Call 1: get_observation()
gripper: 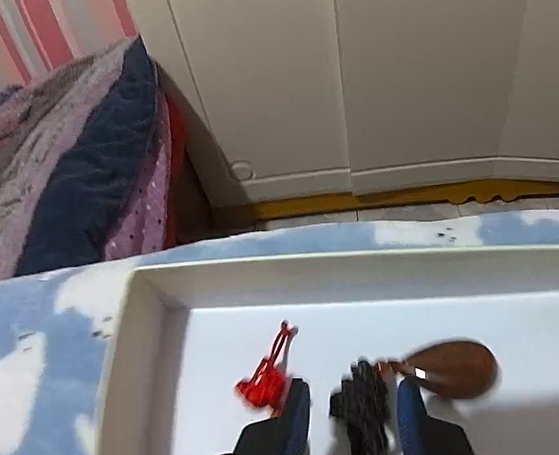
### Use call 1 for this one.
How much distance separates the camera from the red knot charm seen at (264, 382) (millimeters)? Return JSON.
{"value_mm": 139}

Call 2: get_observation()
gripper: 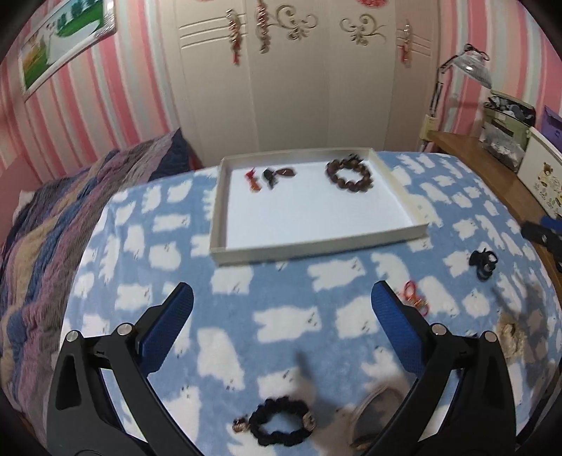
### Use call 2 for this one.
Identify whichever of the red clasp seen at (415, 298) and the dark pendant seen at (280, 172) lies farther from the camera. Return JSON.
{"value": "dark pendant"}

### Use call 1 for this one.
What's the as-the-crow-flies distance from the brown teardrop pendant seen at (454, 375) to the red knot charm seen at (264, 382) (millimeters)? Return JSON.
{"value_mm": 69}

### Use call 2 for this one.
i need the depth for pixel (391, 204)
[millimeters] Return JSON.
{"value_mm": 362}

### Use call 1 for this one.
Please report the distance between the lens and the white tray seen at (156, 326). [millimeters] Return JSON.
{"value_mm": 163}

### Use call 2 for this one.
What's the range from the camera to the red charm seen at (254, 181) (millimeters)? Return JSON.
{"value_mm": 407}

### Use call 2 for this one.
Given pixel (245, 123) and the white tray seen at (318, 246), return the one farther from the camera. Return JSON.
{"value": "pixel (245, 123)"}

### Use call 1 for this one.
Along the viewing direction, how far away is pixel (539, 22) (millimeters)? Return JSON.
{"value_mm": 659}

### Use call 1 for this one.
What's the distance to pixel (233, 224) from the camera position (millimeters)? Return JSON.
{"value_mm": 1189}

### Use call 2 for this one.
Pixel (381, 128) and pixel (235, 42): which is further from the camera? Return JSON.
{"value": "pixel (381, 128)"}

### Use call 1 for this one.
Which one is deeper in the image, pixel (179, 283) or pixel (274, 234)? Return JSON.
{"value": "pixel (274, 234)"}

